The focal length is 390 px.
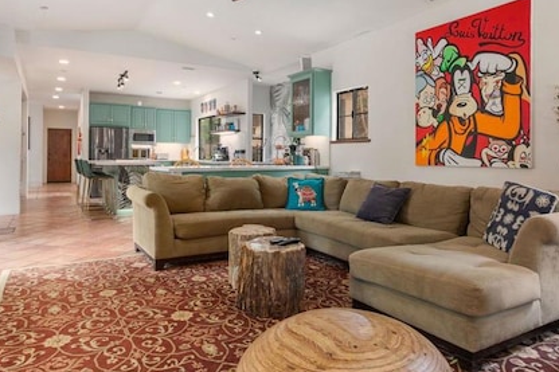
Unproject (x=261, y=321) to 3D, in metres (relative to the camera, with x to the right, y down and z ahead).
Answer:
(-0.12, 0.86, 2.53)

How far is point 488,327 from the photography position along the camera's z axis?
2.03 m

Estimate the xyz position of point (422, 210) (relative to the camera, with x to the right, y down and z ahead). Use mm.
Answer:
(1281, 210, 3588)

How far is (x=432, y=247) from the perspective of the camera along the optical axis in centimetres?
271

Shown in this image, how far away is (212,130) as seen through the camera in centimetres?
926

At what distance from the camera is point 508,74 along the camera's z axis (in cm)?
367

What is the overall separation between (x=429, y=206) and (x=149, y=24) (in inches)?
192

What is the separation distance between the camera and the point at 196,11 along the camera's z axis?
17.3 feet

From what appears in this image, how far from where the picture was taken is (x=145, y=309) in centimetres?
267

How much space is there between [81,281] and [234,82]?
5743mm

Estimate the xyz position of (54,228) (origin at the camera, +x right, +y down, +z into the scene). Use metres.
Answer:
(-3.22, 0.61, 5.47)

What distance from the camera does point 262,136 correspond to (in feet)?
26.5

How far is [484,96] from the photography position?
3.86 m

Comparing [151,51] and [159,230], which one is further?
[151,51]

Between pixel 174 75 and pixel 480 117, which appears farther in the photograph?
pixel 174 75

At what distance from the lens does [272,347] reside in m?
1.41

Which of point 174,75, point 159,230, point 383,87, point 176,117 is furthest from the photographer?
point 176,117

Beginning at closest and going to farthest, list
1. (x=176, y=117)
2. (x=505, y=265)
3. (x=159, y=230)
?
(x=505, y=265) < (x=159, y=230) < (x=176, y=117)

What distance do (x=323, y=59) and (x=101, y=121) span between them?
20.1 feet

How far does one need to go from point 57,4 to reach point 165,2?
52.4 inches

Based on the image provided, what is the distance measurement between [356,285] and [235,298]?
2.88 ft

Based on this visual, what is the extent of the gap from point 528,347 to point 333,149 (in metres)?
3.91

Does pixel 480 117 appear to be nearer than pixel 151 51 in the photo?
Yes
